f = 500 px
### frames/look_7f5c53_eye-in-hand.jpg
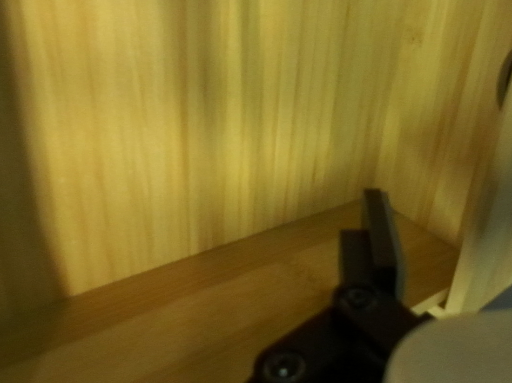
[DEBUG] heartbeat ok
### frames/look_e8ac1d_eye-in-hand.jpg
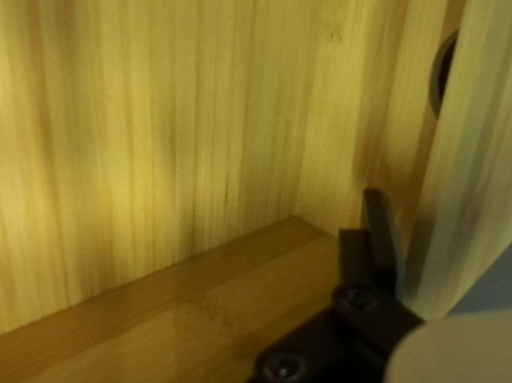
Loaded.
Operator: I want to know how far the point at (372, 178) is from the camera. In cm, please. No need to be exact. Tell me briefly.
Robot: Estimated at 17 cm.
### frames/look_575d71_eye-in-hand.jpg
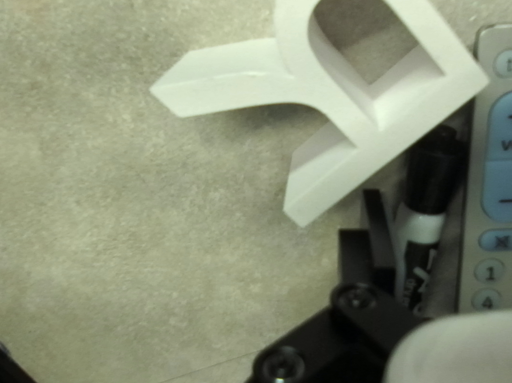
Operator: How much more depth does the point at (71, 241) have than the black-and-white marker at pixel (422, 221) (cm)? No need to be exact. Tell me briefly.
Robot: About 4 cm.
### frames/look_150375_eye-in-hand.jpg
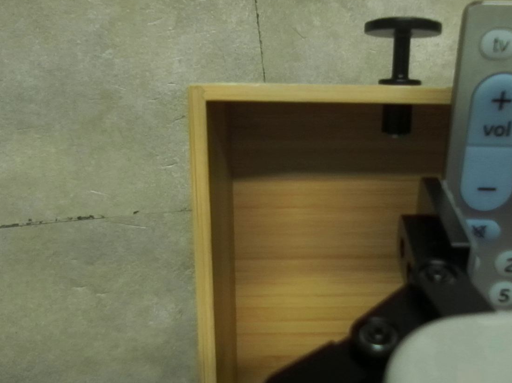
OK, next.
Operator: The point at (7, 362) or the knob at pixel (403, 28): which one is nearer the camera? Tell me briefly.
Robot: Going with the knob at pixel (403, 28).
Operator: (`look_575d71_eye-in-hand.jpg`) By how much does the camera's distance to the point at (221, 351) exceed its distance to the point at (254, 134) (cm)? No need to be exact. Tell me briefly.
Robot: 5 cm more distance.
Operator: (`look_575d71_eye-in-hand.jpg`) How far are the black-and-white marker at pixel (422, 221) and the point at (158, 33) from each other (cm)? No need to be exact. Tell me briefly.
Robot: roughly 10 cm
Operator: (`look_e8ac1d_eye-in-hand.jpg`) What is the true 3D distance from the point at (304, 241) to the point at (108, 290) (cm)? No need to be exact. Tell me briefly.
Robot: Best guess: 7 cm.
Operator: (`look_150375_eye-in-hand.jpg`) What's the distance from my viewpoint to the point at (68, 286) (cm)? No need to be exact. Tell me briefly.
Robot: Somewhere near 36 cm.
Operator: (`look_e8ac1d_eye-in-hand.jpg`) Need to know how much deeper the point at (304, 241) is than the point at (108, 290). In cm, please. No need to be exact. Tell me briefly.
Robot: Looks like 3 cm.
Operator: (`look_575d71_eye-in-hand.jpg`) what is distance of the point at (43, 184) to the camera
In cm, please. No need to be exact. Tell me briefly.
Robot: Roughly 19 cm from the viewpoint.
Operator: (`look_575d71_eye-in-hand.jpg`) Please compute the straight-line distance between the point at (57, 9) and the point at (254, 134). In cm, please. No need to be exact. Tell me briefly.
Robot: ~7 cm
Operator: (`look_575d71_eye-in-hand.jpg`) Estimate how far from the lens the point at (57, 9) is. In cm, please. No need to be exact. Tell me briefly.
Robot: 16 cm from the camera.
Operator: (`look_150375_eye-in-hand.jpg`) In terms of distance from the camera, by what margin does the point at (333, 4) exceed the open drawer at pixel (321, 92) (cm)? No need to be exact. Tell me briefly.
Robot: Roughly 13 cm farther from the camera.
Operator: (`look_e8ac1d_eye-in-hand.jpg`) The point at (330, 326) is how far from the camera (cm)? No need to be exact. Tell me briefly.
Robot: Roughly 10 cm from the viewpoint.
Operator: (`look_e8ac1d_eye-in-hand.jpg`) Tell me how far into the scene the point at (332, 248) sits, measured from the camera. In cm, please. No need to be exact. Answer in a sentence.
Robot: The point at (332, 248) sits about 18 cm away.
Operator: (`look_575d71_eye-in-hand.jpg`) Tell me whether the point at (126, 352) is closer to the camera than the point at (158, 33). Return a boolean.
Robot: False
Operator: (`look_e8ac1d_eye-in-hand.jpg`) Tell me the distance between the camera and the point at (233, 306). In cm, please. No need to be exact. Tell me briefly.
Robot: Roughly 15 cm from the viewpoint.
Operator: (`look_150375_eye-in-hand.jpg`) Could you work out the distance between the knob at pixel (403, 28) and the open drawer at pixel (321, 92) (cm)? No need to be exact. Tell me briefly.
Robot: Around 4 cm.
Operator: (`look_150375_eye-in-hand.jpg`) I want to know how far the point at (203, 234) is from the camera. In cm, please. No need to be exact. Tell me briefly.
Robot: Maybe 18 cm.
